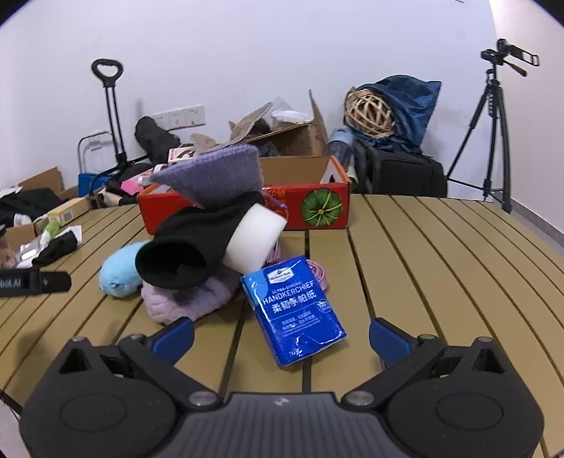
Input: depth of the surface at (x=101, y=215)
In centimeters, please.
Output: ~56.8 cm.
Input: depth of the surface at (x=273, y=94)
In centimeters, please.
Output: ~99.6 cm.
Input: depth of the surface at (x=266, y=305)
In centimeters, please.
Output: ~18.4 cm.
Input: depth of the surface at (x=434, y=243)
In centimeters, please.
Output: ~33.7 cm.
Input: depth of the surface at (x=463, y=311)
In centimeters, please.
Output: ~21.0 cm.
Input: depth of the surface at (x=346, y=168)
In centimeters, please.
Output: ~65.4 cm.
